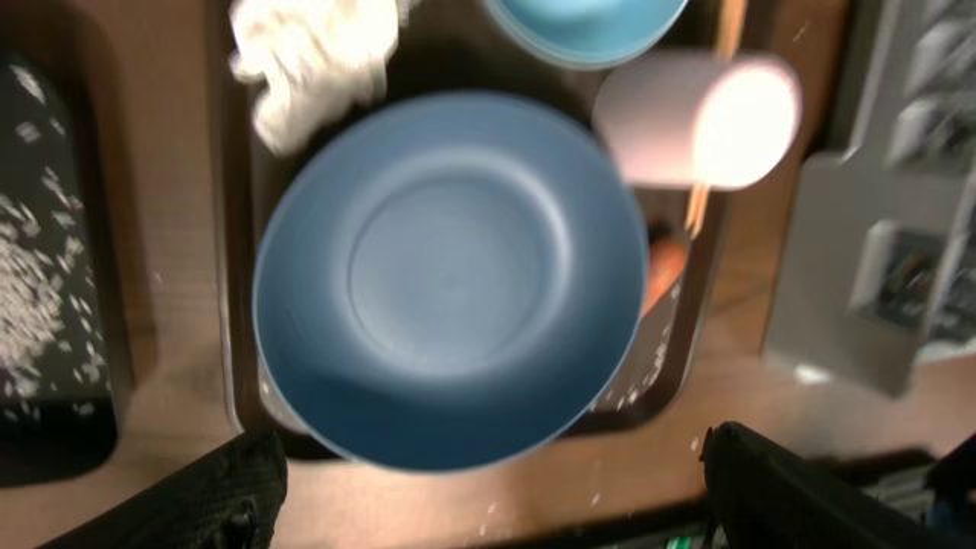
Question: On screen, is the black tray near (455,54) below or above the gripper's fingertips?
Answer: above

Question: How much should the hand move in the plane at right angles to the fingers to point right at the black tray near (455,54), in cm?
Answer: left 1.8 and up 6.3

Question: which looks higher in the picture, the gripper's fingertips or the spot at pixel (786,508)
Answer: the gripper's fingertips

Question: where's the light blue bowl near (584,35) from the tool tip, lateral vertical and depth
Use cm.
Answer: right 4.7, up 7.1 and forward 20.3

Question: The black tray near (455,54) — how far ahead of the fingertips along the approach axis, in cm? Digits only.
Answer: 20.8

